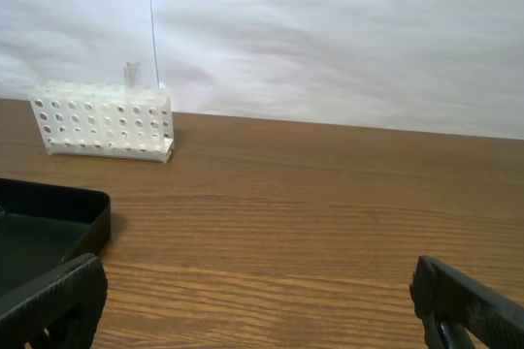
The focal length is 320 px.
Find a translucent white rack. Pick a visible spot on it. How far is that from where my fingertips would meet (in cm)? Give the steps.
Where the fingertips would meet: at (258, 275), depth ≈ 9.9 cm
Translucent white rack: at (105, 120), depth ≈ 43.5 cm
Ahead = object depth - fingertip depth = 43.5 - 9.9 = 33.6 cm
Right of the fingertips ≈ -20.9 cm
Down from the fingertips ≈ -10.9 cm
Total distance = √(ahead² + right² + down²) = √(33.6² + (-20.9)² + (-10.9)²) = 41.0 cm
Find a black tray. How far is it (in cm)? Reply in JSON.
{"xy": [52, 227], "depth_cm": 34.1}
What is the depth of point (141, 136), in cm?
45.2
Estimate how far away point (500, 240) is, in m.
0.374
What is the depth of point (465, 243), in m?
0.367
